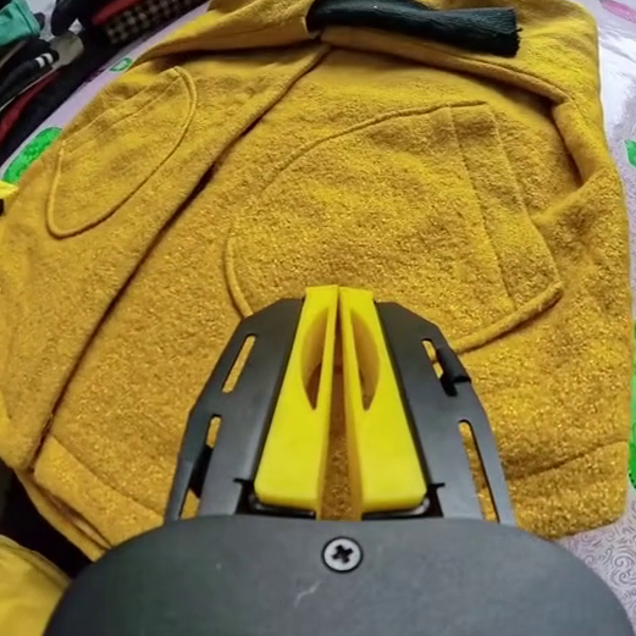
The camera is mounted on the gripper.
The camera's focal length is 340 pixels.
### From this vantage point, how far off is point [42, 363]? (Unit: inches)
7.5 inches

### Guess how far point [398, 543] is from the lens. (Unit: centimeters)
4.8 centimeters

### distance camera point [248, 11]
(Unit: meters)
0.277 meters

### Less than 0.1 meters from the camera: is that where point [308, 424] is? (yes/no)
yes

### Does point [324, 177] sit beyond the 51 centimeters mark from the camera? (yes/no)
no

